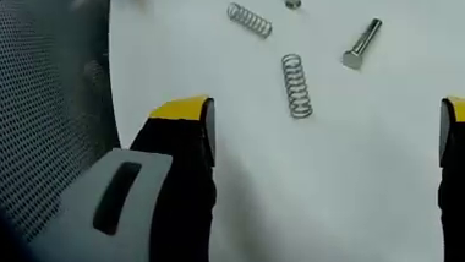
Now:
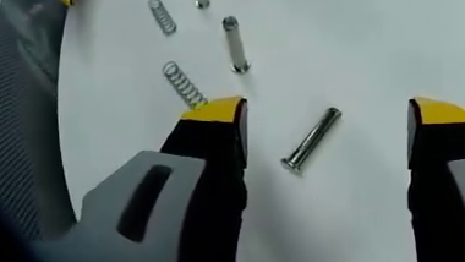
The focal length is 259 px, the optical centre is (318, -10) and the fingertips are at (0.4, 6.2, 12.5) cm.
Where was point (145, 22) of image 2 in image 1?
out of view
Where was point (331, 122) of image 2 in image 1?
[376, 28]
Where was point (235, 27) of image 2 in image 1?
out of view
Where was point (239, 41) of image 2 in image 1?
out of view
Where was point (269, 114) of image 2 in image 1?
[324, 30]
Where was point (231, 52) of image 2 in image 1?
out of view
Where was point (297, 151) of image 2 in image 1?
[357, 44]
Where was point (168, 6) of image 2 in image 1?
out of view
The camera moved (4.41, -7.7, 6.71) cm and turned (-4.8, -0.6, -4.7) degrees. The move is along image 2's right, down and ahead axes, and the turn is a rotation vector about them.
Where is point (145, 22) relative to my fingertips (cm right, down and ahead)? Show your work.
Match in image 1: out of view, so can't triangulate
Depth ≈ 24.0 cm
Right of the camera ≈ -19.2 cm
Down from the camera ≈ 3.6 cm
From the fingertips = (right, down, depth) − fingertips = (-19.2, 3.6, 24.0) − (0.4, 6.2, 12.5) = (-19.6, -2.6, 11.5) cm
Between the fingers? no
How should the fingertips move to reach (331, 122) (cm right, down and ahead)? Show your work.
Match in image 1: (376, 28)
Lens distortion: too large to triangulate
Depth ≈ 17.4 cm
Right of the camera ≈ 1.0 cm
Down from the camera ≈ 9.7 cm
From the fingertips = (right, down, depth) − fingertips = (1.0, 9.7, 17.4) − (0.4, 6.2, 12.5) = (0.6, 3.5, 4.9) cm
Between the fingers? no
